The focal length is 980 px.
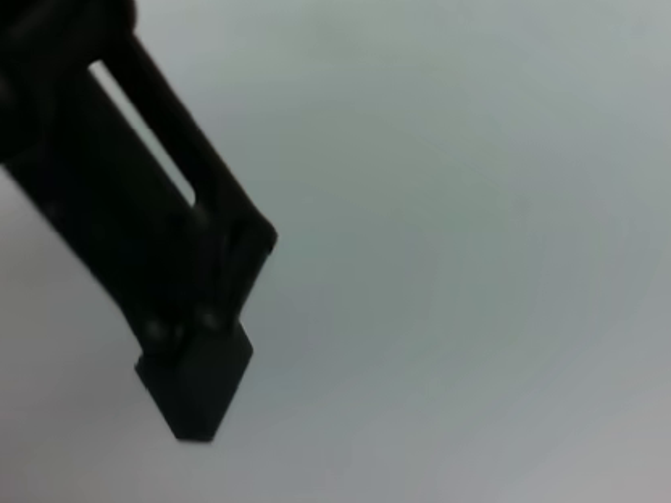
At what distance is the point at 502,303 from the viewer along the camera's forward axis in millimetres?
239

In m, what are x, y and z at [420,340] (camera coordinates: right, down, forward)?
(0.020, 0.021, 0.238)

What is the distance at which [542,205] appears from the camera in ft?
0.80

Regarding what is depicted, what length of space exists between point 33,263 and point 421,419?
0.10 meters

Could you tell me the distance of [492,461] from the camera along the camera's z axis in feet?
0.76

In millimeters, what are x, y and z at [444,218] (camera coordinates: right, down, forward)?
(27, -8, 244)

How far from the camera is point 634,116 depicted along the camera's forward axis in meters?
0.25

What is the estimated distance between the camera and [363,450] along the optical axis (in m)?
0.23

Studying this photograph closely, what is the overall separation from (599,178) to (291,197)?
76mm

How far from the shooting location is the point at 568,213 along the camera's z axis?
0.797 feet

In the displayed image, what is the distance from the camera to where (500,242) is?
0.24 meters

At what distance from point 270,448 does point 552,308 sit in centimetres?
7.5

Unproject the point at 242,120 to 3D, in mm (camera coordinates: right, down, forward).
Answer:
(-24, -34, 253)

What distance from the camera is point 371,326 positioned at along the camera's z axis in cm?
23.9

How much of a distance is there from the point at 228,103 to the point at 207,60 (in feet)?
0.04

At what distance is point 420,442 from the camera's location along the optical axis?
0.762ft

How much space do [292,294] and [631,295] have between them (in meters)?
0.08

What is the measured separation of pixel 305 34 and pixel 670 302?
0.11 m
